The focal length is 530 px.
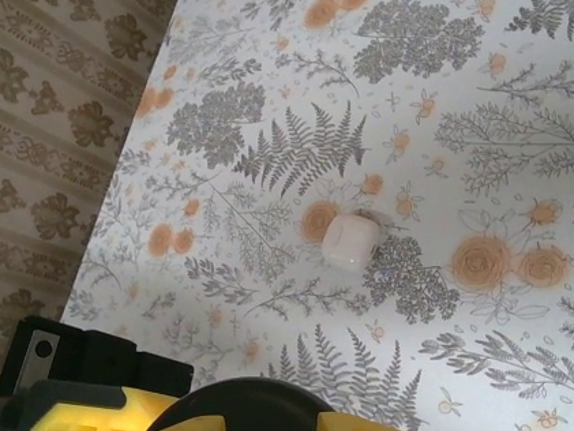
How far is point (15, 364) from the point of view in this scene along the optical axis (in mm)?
175

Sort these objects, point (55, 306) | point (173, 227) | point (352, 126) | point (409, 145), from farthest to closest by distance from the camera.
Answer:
point (55, 306) > point (173, 227) > point (352, 126) > point (409, 145)

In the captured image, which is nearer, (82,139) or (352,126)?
(352,126)

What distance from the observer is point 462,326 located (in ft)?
1.239

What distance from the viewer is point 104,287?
2.111 feet

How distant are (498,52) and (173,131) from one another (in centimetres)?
38.5

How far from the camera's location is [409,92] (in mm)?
473

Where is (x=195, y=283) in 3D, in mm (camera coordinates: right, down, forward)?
(-95, 70, 550)

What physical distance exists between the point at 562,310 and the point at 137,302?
16.96 inches

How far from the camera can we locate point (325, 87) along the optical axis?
21.00 inches

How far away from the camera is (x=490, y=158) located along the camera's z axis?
409 mm

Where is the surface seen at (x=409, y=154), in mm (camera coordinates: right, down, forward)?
(102, -50, 451)

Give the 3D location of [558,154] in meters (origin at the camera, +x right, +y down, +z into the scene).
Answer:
(0.190, -0.042, 0.380)

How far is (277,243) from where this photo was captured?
1.652ft

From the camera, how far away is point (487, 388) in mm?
354

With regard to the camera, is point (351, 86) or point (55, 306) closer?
point (351, 86)

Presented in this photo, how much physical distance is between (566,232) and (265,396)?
32.2cm

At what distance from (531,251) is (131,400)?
31.3 cm

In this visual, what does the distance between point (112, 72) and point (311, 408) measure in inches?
30.25

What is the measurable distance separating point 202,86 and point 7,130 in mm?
262

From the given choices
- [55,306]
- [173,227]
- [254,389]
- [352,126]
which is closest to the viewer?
[254,389]

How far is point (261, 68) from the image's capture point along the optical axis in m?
0.601

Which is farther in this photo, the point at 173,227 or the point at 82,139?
the point at 82,139
